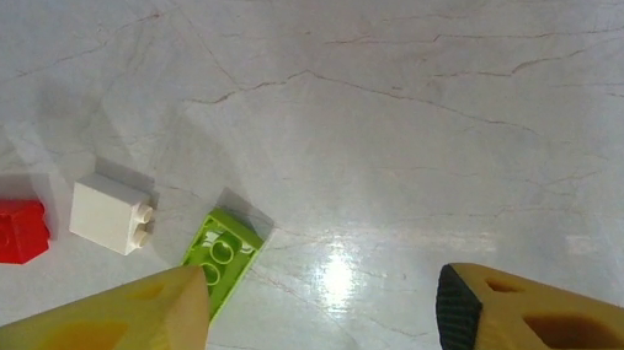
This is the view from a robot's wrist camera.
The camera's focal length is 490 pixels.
Q1. Sweeping your eyes across the image from left to right, which do you reach first, the white lego at x=112, y=213 or the green lego at x=224, y=248?
A1. the white lego

Q2. Were the wrist camera rolled upside down about its lens axis, would the green lego at x=224, y=248 show up to the left or right of the white lego at x=112, y=213?
A2. left

